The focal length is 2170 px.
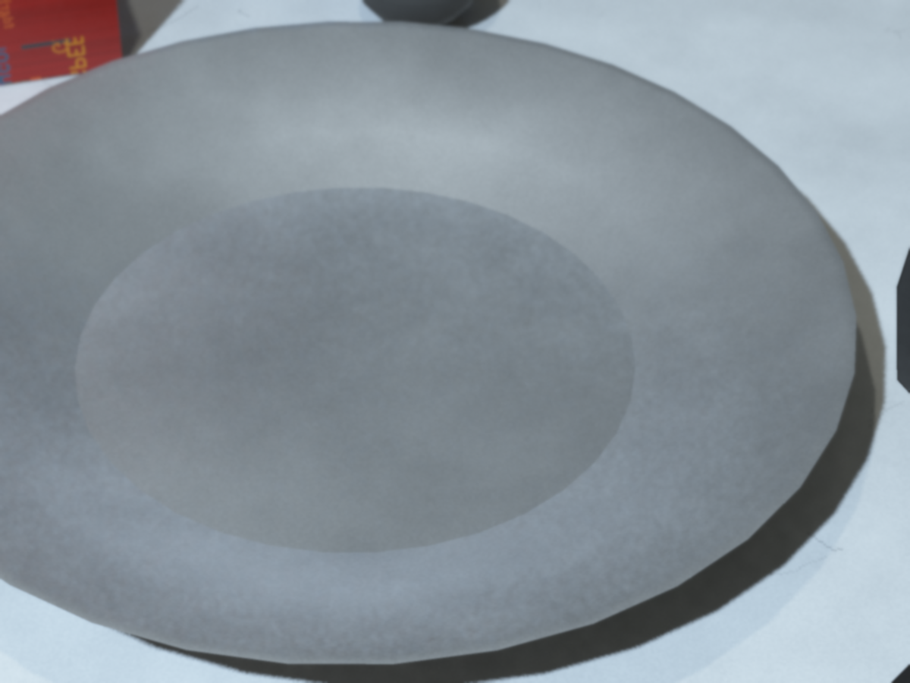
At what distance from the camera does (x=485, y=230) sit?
0.547 metres

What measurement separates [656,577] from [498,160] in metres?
0.164

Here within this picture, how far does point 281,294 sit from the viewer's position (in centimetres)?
52.6

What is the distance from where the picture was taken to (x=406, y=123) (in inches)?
22.42

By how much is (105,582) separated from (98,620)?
0.052 feet

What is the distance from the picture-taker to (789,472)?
45.3 cm

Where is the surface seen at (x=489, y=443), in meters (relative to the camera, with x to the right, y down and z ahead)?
(0.008, 0.023, 0.486)

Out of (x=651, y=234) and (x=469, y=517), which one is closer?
(x=469, y=517)

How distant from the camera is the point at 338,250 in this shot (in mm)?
539

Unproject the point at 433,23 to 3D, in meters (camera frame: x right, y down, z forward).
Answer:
(-0.006, -0.090, 0.614)

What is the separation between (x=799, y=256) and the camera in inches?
20.17

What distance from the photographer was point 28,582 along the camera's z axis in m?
0.425

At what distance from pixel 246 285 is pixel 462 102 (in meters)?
0.084

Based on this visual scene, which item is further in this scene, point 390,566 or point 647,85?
point 647,85

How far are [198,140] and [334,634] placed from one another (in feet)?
0.600

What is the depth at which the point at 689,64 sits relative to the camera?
614 millimetres

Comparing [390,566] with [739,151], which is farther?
[739,151]
